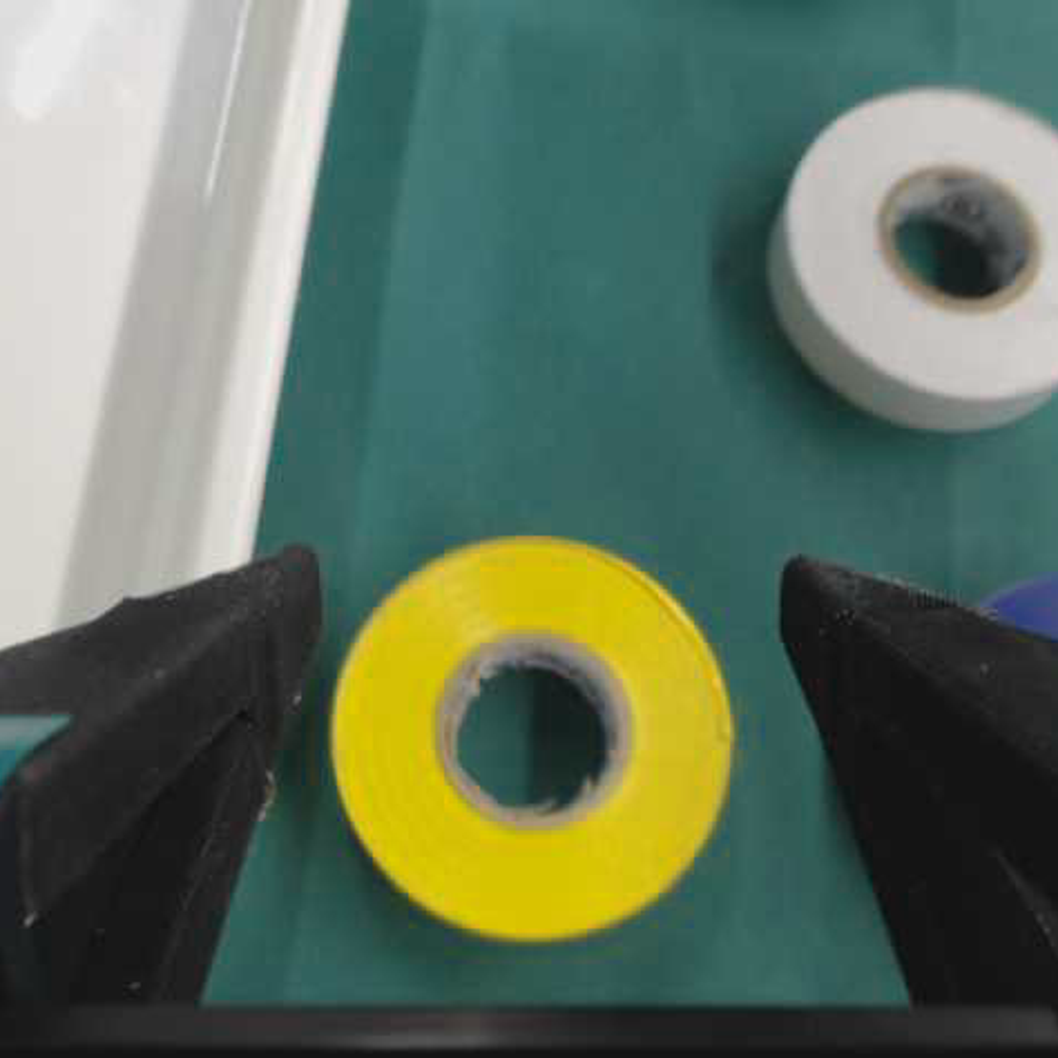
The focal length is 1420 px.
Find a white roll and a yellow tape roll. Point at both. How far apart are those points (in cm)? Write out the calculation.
White roll: at (960, 161), depth ~ 31.0 cm
Yellow tape roll: at (554, 603), depth ~ 26.8 cm
Difference across the image ~ 13.0 cm
Depth difference = 31.0 - 26.8 = 4.2 cm
Total distance = sqrt(difference across the image**2 + depth difference**2) = sqrt(13.0**2 + 4.2**2) = 13.7 cm
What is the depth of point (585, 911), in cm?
24.9
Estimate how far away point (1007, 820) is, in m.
0.110
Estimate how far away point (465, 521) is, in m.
0.291
